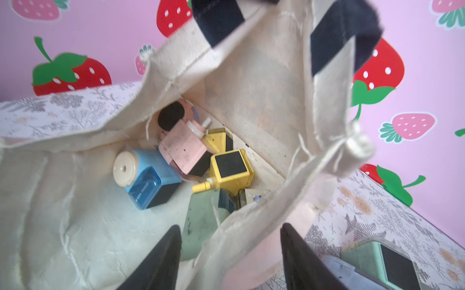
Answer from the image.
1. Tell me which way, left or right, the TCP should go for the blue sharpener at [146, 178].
left
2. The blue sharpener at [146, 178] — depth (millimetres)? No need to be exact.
approx. 229 millimetres
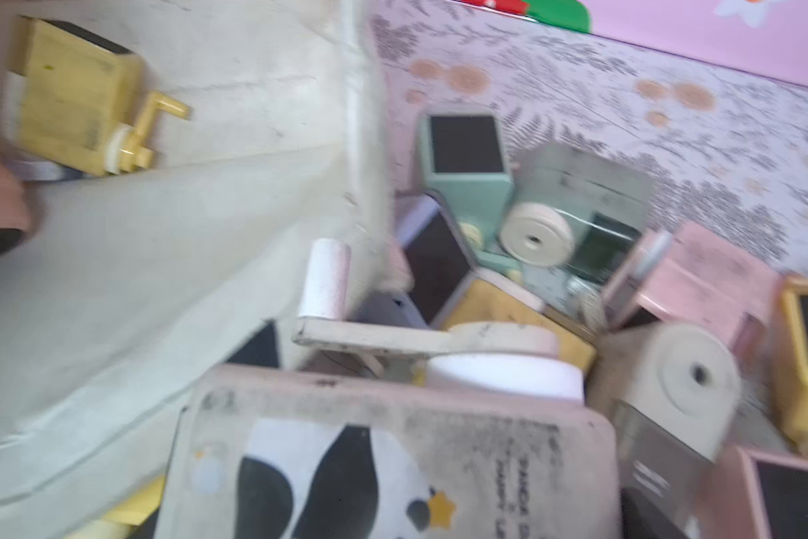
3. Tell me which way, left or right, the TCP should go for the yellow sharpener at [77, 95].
left
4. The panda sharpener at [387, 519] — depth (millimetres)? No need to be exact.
approx. 65 millimetres
